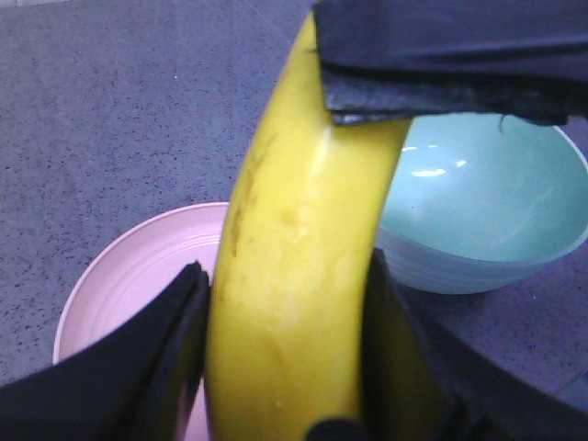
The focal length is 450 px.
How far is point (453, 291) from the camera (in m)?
0.294
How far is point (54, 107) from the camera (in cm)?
43.4
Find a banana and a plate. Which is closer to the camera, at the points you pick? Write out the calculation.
Banana: at (282, 362), depth ≈ 9.7 cm
Plate: at (138, 265), depth ≈ 31.9 cm
Compare the depths: 9.7 < 31.9
Closer to the camera: banana
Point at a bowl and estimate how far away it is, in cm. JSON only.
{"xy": [487, 202], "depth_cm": 38.0}
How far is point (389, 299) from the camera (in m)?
0.103
